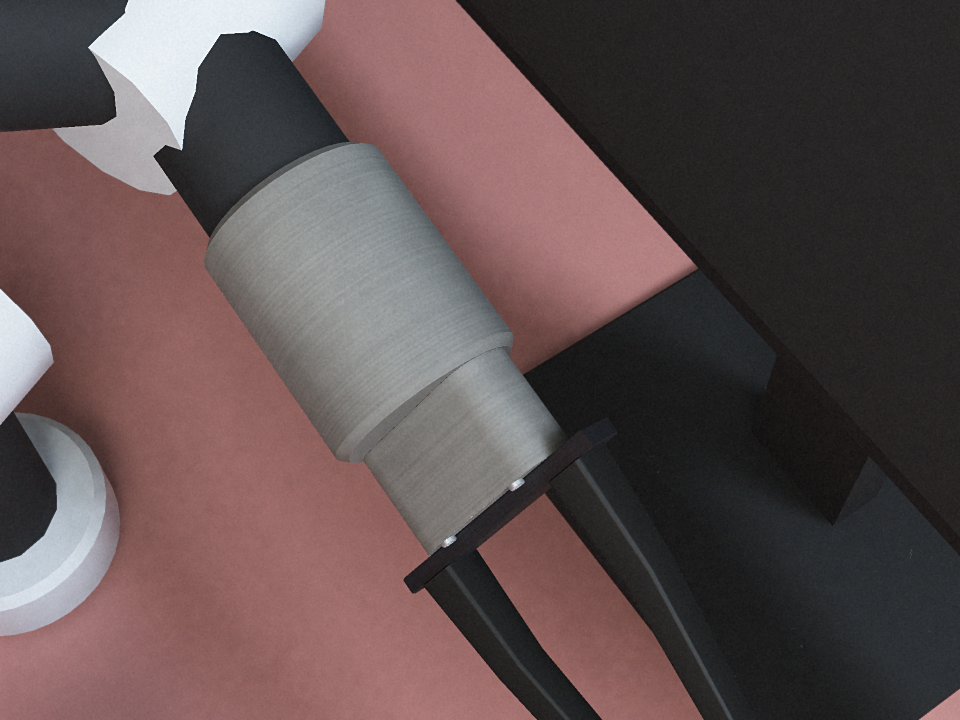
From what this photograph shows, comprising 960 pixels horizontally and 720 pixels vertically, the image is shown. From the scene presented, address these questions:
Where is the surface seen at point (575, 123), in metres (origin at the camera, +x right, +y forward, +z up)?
(0.040, 0.623, 0.100)

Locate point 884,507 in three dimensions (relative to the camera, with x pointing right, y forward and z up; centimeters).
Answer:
(17.5, 63.6, -6.4)

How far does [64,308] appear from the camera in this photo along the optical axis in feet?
2.298

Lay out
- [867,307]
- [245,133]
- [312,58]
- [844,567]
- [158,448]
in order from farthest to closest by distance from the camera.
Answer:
1. [312,58]
2. [158,448]
3. [844,567]
4. [867,307]
5. [245,133]

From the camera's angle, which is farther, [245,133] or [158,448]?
[158,448]

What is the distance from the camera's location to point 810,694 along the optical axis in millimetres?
595

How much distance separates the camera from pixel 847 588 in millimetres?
618

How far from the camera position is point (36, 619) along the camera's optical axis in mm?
610

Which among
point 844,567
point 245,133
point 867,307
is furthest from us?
point 844,567

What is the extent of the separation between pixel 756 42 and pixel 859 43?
0.051 meters

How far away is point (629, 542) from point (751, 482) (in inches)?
9.74

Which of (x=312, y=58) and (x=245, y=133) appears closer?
(x=245, y=133)

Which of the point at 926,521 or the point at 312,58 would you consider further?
the point at 312,58

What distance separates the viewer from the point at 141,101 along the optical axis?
0.434m

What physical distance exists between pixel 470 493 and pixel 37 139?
420mm

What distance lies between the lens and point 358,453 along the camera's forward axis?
44.0cm

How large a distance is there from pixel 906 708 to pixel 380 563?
225 millimetres

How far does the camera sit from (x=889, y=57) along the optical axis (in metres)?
0.419

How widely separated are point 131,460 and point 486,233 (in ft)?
0.661

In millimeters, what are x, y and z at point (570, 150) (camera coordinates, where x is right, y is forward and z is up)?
(46, 745, 106)

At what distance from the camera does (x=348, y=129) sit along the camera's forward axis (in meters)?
0.753

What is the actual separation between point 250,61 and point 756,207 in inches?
7.50

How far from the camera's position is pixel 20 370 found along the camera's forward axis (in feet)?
1.696
